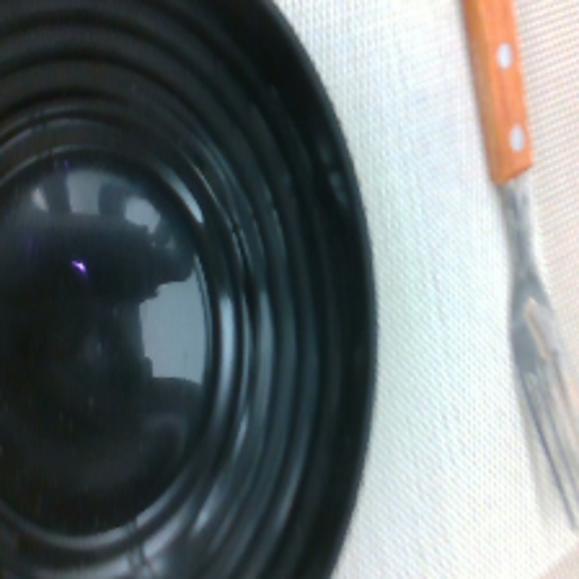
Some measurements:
The distance between the lens and the fork at column 502, row 117 is twenty-four centimetres.
The distance between the lens and the spot at column 463, row 526 is twenty-four centimetres.
The distance between the lens and the spot at column 497, row 127 is twenty-four centimetres.
The distance between the lens and the spot at column 489, row 515 is twenty-four centimetres.
The distance between the lens and the spot at column 546, row 283 is twenty-five centimetres.
The distance between the lens and the spot at column 389, row 445 is twenty-two centimetres.
From where the picture was taken, the spot at column 526, row 549 is about twenty-five centimetres away.
The spot at column 414, row 515 sits twenty-three centimetres from the camera.
